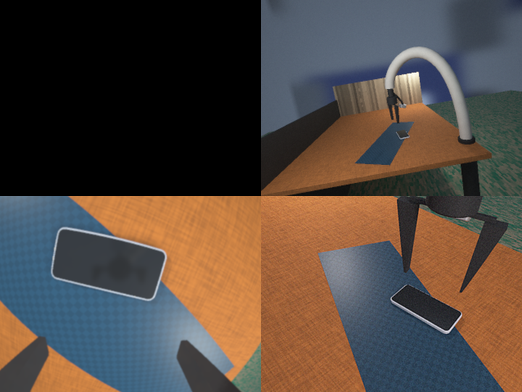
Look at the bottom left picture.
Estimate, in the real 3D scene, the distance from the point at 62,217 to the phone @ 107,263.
0.087 m

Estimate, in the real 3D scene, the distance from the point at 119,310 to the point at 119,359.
0.093 m

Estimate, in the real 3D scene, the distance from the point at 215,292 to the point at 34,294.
0.279 m

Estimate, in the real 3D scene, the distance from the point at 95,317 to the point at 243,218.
0.284 m

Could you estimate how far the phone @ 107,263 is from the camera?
0.184 m

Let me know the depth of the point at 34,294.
0.198 m

